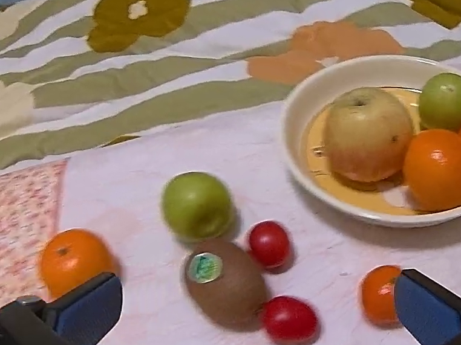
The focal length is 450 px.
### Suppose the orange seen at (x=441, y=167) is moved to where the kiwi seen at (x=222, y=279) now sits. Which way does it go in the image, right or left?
left

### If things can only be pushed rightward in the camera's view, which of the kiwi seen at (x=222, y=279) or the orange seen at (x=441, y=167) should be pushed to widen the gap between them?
the orange

